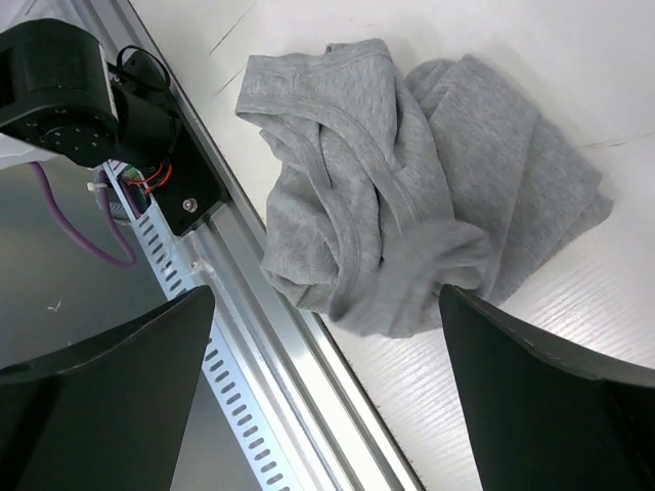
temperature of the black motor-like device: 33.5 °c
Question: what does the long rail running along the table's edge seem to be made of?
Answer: it looks like it's made of metal, probably aluminium.

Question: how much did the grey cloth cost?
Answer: i can't tell what the grey cloth cost from a photo.

Question: What's the spacing between the jaw tips and the spot at column 277, row 358 in inches? Reply in plain English.
Answer: Measured from the fingertips, the spot at column 277, row 358 is 8 inches away.

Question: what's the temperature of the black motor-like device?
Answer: the black motor-like device is at 33.5 °c.

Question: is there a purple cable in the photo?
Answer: yes, there's a purple cable over on the left side.

